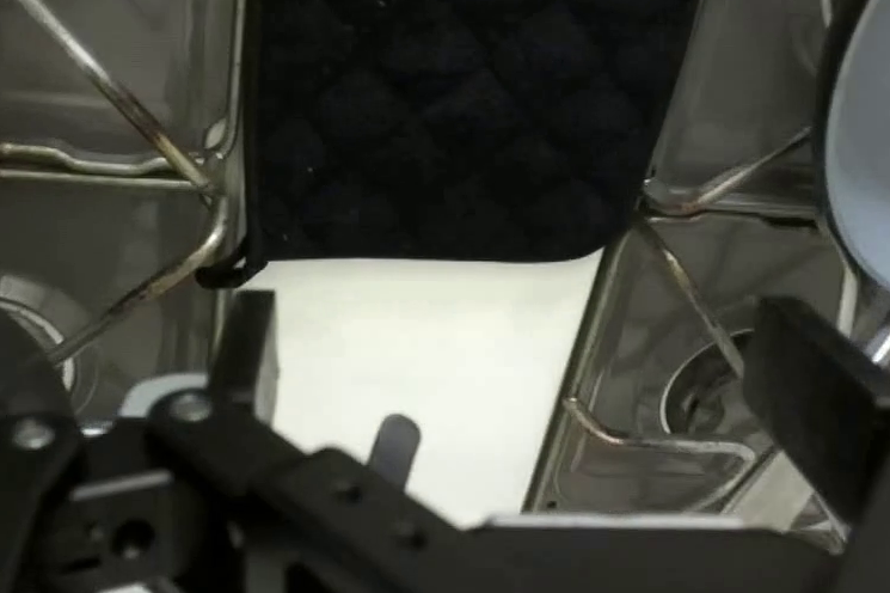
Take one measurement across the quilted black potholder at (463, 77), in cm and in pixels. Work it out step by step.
Physical size ≈ 16.9 cm
Edge pixels: (245, 42), (665, 111)
Size in pixels = √((665 − 245)² + (111 − 42)²) = 426 px
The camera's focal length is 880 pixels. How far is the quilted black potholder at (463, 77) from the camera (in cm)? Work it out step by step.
Distance = focal length × physical size / size in pixels = 880 × 16.9 / 426 = 34.9 cm
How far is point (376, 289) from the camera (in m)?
0.41
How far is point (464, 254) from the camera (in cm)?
38.3
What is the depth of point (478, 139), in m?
0.35
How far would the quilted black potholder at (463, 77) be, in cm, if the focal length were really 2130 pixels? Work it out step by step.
Distance = focal length × physical size / size in pixels = 2130 × 16.9 / 426 = 84.5 cm
